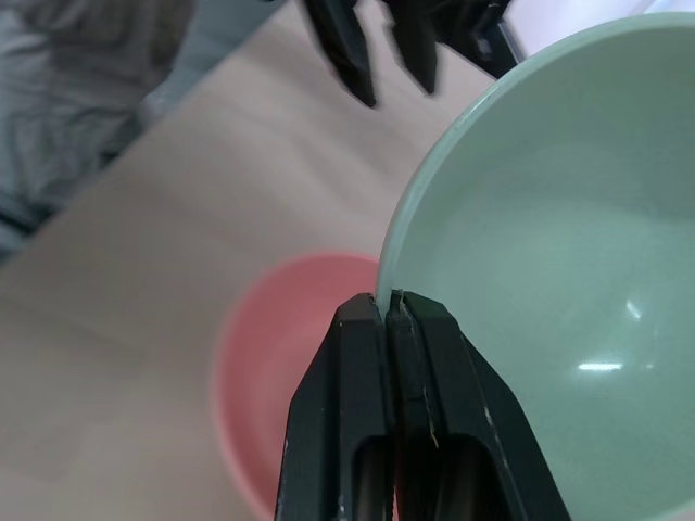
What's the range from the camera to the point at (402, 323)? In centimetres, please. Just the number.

8

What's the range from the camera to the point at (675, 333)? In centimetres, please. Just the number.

14

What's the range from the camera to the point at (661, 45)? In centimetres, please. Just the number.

9

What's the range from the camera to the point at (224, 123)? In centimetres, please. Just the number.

31

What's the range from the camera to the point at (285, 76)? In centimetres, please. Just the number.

38

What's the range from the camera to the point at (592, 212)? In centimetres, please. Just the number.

13

